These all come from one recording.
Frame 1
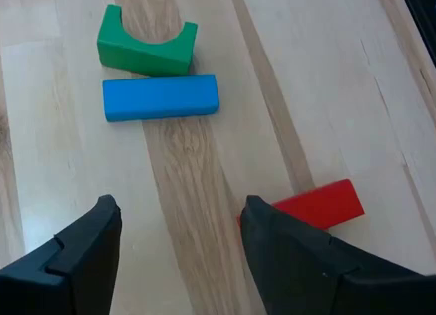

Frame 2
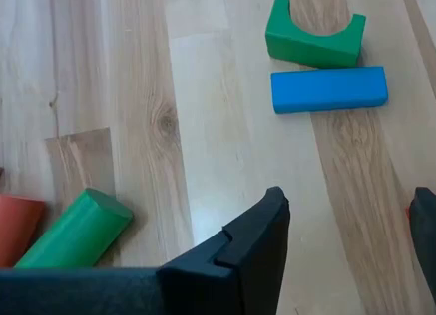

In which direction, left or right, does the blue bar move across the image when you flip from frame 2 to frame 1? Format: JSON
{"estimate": "left"}
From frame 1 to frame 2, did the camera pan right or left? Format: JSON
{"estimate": "left"}
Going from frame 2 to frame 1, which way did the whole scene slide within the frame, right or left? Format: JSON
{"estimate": "left"}
